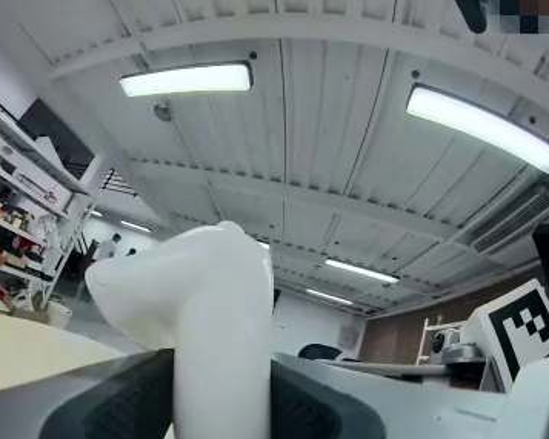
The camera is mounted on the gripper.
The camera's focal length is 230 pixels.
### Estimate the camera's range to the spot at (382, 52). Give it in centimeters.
141.2 cm

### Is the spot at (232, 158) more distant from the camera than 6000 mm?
no

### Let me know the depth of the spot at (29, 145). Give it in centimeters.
143.0 cm

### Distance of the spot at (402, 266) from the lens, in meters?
4.106 m

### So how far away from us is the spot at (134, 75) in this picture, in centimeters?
149.6 cm

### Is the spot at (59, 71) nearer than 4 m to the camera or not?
yes

